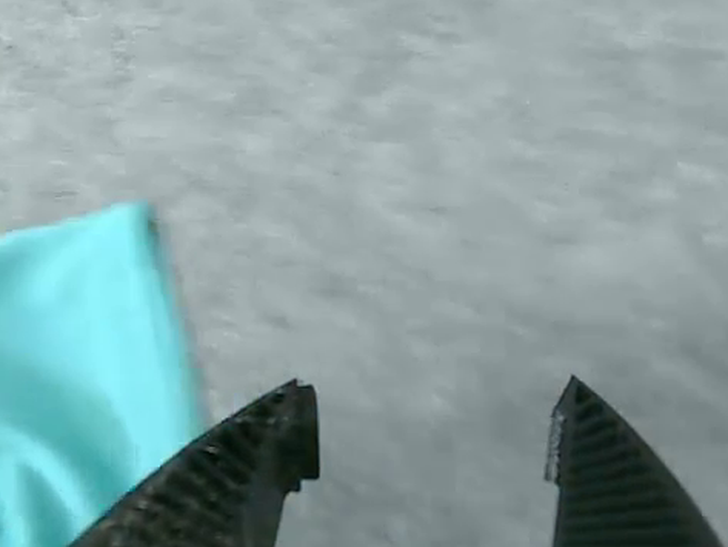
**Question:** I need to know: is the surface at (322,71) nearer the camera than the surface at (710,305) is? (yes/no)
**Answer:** No

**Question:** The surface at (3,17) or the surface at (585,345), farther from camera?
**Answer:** The surface at (3,17) is the farther one.

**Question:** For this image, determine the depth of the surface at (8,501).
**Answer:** I'd say 7.9 inches.

